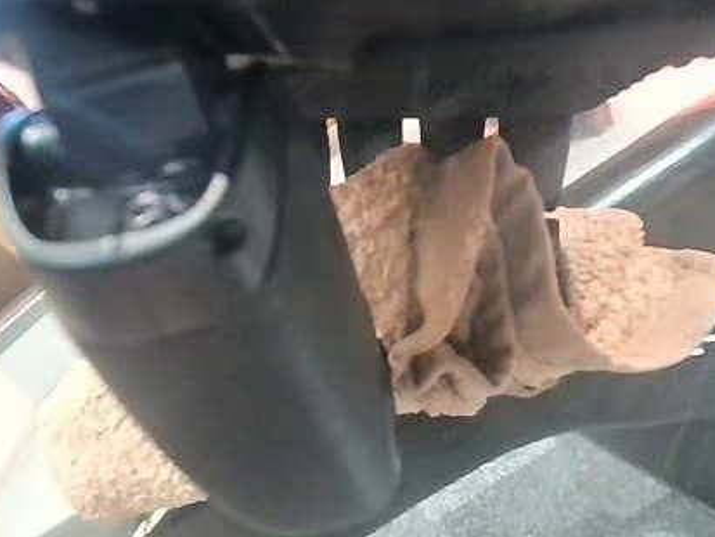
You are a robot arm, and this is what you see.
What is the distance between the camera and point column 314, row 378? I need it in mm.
65 mm
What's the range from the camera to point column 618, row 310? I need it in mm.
105 mm
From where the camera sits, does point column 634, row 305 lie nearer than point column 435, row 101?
No
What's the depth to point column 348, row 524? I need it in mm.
85 mm
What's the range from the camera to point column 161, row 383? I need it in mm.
62 mm
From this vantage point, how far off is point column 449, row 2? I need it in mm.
48 mm
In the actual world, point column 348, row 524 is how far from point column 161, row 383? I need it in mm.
42 mm
